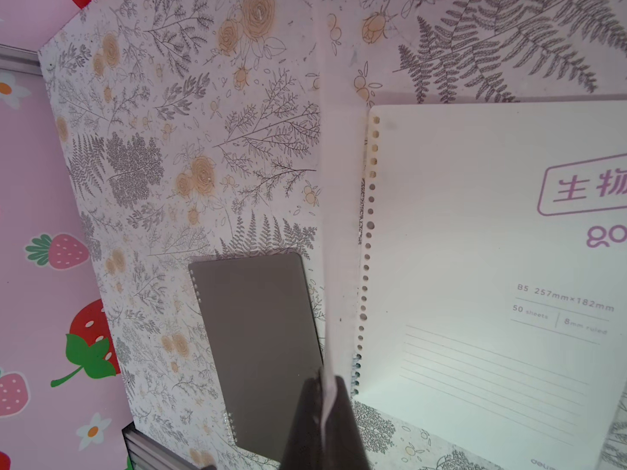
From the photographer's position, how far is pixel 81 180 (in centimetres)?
53.1

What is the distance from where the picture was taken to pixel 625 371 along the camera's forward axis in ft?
0.591

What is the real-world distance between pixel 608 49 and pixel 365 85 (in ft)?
0.472

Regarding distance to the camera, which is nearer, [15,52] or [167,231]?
[167,231]

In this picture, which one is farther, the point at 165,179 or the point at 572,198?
the point at 165,179

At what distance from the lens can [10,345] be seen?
533mm

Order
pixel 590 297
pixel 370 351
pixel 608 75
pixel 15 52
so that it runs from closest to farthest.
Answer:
pixel 608 75, pixel 590 297, pixel 370 351, pixel 15 52

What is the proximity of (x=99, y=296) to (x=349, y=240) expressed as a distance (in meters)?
0.641

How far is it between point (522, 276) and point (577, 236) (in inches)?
1.55

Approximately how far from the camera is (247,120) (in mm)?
300

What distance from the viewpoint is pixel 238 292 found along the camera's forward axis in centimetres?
35.2

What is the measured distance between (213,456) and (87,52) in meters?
0.622

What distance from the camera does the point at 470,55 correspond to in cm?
18.9

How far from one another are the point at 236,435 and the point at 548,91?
51.5 centimetres

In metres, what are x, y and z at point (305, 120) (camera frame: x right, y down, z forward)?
(-0.007, -0.098, 0.265)

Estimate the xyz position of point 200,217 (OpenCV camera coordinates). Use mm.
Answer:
(-145, -22, 375)

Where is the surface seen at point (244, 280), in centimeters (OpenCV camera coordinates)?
(-8.1, 4.9, 34.3)

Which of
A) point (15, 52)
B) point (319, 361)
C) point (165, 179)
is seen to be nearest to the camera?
point (319, 361)

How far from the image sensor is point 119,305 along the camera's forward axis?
558mm

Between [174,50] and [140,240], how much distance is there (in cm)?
26.9

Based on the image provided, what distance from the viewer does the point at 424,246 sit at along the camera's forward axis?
0.230 meters

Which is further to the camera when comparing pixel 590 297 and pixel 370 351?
pixel 370 351

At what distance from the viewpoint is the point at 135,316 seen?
0.533 meters
